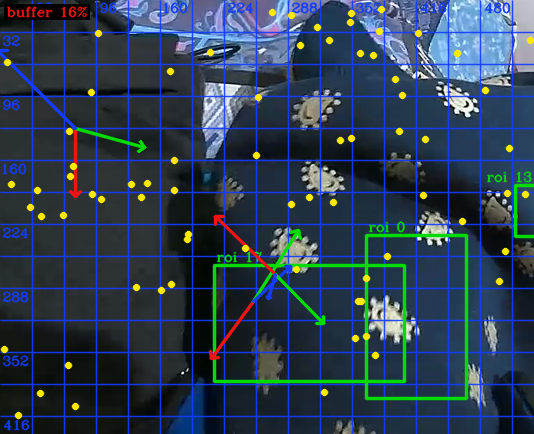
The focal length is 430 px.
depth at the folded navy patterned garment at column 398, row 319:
8.5 cm
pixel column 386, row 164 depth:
9.6 cm
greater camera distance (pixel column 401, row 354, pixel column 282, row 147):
Pixel column 282, row 147
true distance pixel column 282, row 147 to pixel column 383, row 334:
5.2 cm
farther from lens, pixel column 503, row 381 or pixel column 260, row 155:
Pixel column 260, row 155
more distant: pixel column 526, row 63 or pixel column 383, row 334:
Pixel column 526, row 63
